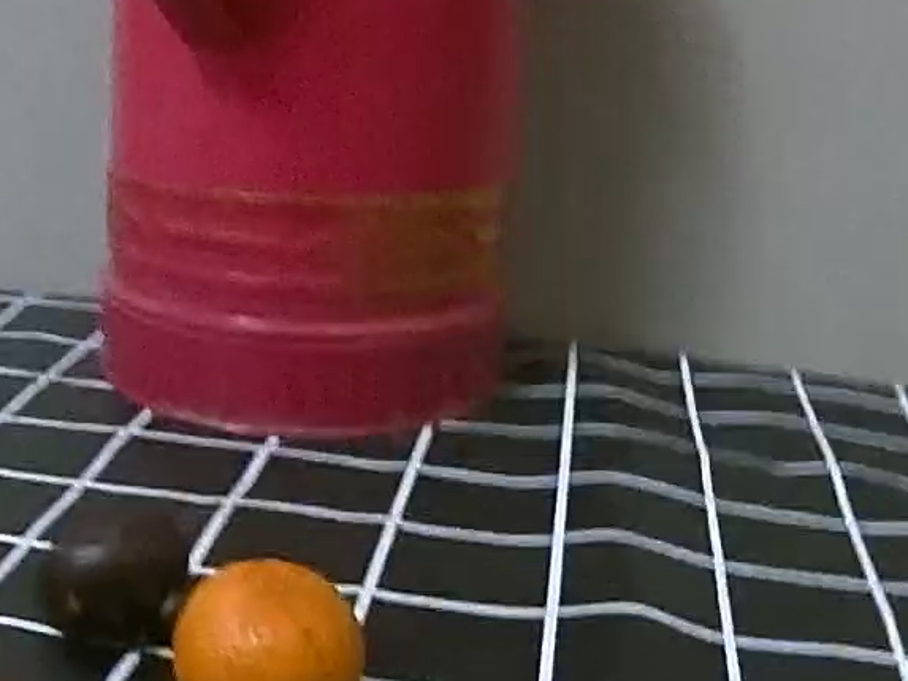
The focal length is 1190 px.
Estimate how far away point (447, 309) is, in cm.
38.4
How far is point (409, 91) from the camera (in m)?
0.342
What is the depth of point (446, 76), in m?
0.347
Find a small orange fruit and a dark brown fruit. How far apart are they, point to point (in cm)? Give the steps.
Small orange fruit: pixel (263, 640), depth: about 22.3 cm
Dark brown fruit: pixel (114, 575), depth: about 25.5 cm
Difference across the image: about 3.8 cm
Depth difference = 25.5 - 22.3 = 3.2 cm
Straight-line distance = sqrt(difference across the image^2 + depth difference^2) = sqrt(3.8^2 + 3.2^2) = 5.0 cm
